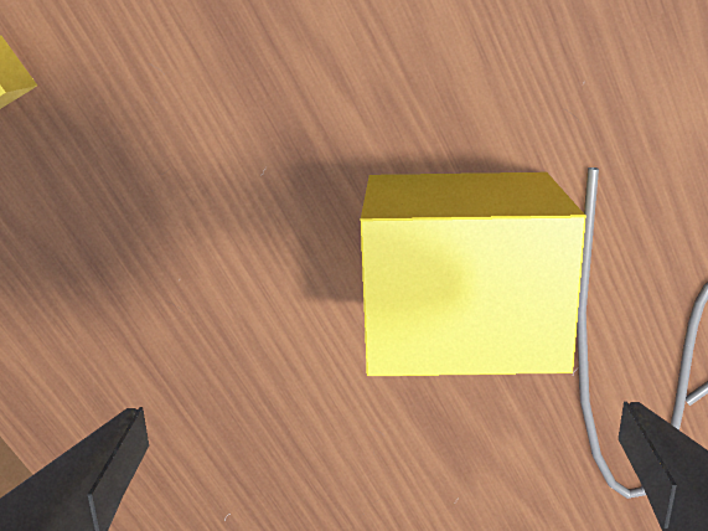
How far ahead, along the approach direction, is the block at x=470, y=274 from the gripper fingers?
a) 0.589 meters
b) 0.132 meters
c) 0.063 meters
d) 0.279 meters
c)
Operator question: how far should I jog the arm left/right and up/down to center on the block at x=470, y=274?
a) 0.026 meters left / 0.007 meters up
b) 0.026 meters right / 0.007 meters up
b)
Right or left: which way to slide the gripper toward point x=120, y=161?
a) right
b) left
b)
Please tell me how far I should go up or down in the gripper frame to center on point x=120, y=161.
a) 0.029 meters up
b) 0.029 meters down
a)
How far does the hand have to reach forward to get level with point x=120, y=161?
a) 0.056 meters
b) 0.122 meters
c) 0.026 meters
b)
